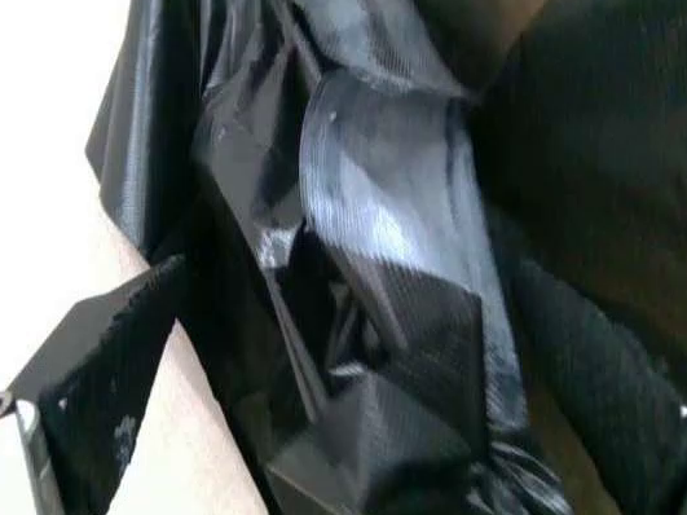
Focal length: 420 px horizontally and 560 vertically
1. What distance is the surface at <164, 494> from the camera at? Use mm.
219 millimetres.
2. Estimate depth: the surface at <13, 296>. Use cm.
17.3 centimetres.
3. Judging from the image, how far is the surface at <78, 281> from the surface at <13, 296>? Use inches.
1.0 inches.
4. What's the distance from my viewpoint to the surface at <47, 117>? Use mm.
181 millimetres.
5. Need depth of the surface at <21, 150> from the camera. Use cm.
17.4 centimetres.
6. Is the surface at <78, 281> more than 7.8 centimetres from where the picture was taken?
Yes.
